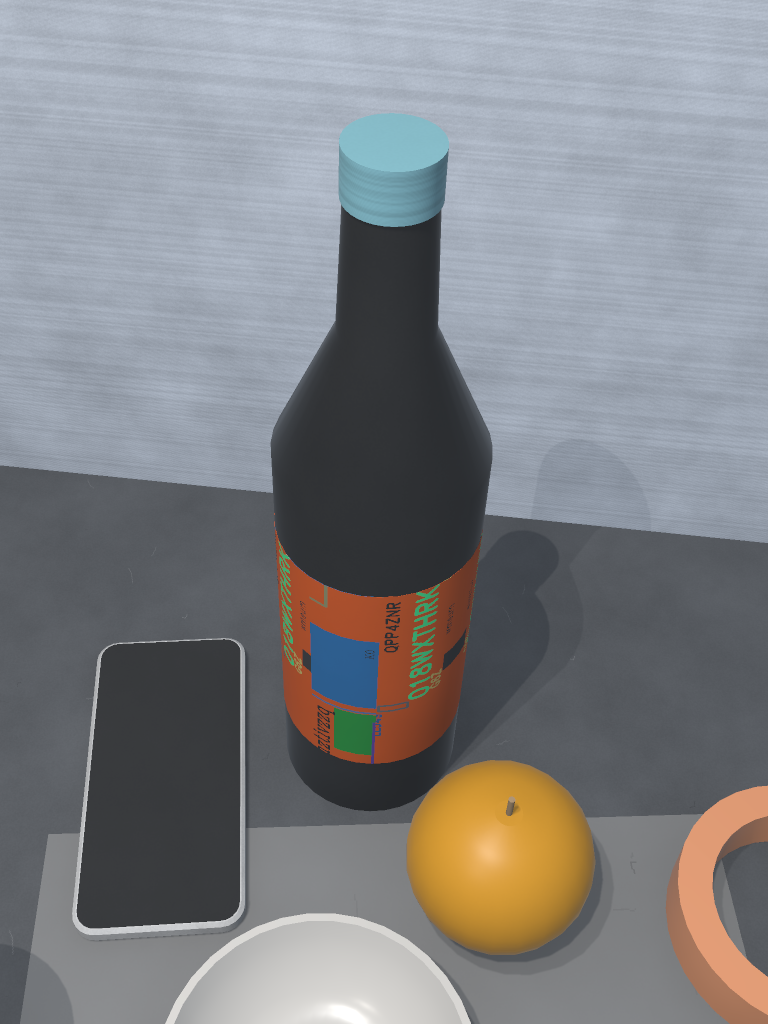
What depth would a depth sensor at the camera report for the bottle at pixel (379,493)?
It's roughly 381 mm from the lens.
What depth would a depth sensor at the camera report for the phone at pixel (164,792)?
It's roughly 517 mm from the lens.
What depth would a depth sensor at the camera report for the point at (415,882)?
It's roughly 460 mm from the lens.
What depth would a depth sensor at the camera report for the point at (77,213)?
It's roughly 613 mm from the lens.
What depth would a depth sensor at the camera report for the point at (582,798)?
It's roughly 531 mm from the lens.
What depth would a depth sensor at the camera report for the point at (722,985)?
It's roughly 456 mm from the lens.
